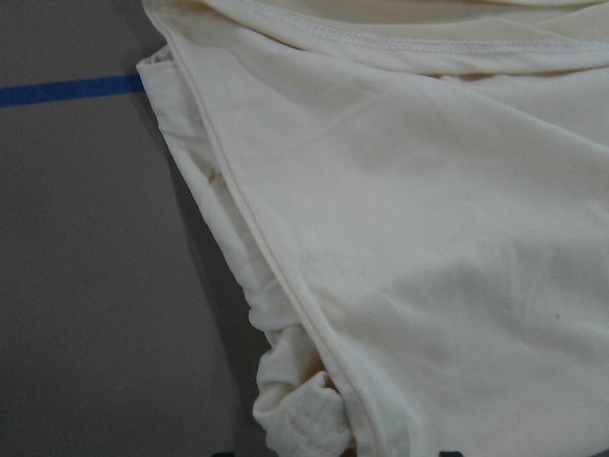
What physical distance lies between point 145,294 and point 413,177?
0.133 m

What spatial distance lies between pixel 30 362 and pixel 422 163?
0.188 metres

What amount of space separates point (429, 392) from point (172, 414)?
105mm

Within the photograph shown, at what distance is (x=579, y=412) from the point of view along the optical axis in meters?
0.193

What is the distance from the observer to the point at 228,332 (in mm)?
186

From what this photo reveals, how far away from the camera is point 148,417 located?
0.564 ft

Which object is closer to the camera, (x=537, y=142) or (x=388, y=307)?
(x=388, y=307)

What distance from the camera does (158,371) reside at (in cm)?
17.7

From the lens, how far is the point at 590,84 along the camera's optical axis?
0.237 m

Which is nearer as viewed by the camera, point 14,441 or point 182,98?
point 14,441

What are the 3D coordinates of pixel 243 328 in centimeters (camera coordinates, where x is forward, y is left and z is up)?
(18.8, 2.6, -4.1)

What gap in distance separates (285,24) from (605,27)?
0.192 m

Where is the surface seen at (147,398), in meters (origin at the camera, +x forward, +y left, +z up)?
(0.174, 0.062, -0.066)

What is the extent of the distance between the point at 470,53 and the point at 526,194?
0.082 meters

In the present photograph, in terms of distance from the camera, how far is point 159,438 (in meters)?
0.170

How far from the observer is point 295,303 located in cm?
18.0

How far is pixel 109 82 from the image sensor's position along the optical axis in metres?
0.210

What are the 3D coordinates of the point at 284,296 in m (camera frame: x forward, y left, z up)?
(0.184, 0.008, -0.027)

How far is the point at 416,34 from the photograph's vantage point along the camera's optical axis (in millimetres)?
241

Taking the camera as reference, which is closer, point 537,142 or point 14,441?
point 14,441

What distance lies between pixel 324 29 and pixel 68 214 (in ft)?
0.498
